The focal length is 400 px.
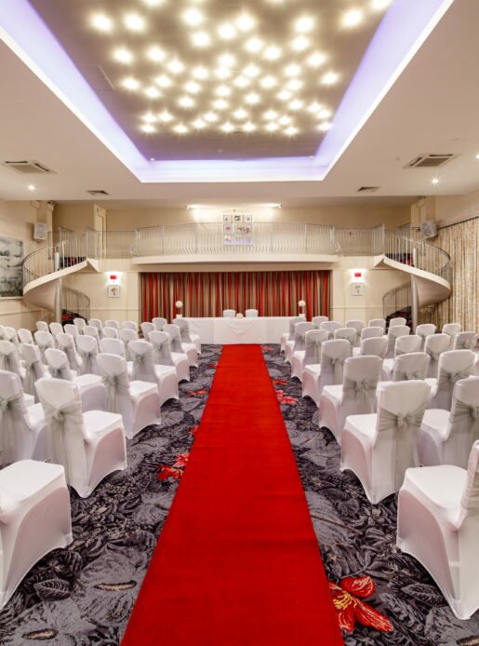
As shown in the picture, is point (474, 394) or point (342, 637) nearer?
point (342, 637)

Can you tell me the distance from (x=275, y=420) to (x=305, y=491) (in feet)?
5.18

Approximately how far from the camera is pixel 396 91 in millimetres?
5434

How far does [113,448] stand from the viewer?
3.21 m

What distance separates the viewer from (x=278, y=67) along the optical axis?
5910mm

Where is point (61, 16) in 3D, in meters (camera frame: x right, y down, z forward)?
(-2.14, -3.69, 4.77)

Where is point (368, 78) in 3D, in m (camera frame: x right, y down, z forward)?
(2.03, -3.83, 6.21)

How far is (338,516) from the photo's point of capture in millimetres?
2654

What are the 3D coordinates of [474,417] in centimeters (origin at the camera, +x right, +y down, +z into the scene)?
(169, 68, 284)

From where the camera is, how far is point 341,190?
1078 cm

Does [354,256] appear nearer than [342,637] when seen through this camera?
No

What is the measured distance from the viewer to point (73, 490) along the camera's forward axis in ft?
9.93

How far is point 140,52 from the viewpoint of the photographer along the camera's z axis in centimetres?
550

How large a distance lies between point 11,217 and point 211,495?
12.2m

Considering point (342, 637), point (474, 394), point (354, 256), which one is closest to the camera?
point (342, 637)

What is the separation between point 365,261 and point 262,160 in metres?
5.54

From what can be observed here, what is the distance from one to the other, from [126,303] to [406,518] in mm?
12760

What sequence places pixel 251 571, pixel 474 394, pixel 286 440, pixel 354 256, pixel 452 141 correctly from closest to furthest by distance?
pixel 251 571
pixel 474 394
pixel 286 440
pixel 452 141
pixel 354 256

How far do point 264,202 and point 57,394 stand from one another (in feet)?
42.1

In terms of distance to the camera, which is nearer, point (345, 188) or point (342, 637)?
point (342, 637)

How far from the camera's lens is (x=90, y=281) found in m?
13.9

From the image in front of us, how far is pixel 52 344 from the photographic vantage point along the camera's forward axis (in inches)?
246

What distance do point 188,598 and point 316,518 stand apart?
105 cm
